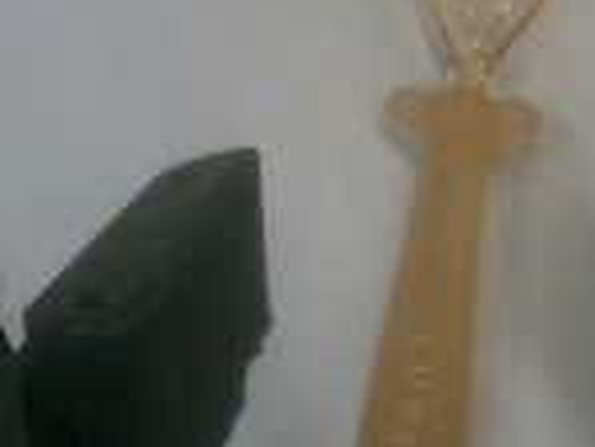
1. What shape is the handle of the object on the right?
It is long and straight, getting wider toward the bottom of the picture.
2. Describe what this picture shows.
A dark, angular gripper finger is on the left, and an amber plastic utensil with a clear upper part and raised letters on its handle lies on a pale surface to the right.
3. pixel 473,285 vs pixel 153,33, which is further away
Pixel 153,33
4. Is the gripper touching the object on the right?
No, there is a gap
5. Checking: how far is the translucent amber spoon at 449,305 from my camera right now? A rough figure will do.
6 inches
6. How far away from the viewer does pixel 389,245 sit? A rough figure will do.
6 inches
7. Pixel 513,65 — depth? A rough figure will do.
6 inches
